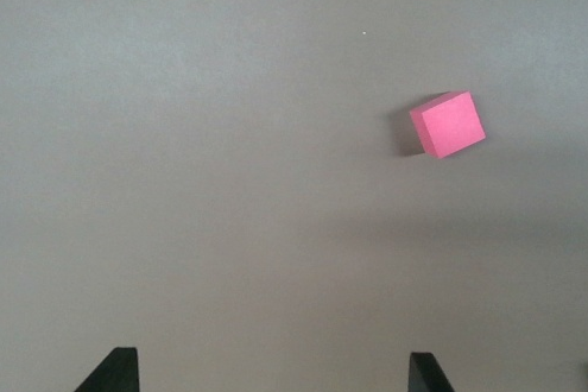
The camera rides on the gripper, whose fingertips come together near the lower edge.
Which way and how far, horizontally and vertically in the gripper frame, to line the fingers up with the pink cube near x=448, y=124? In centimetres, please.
Right: 17.8cm, up: 12.1cm.

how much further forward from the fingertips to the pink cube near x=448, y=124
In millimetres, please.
Approximately 380mm.

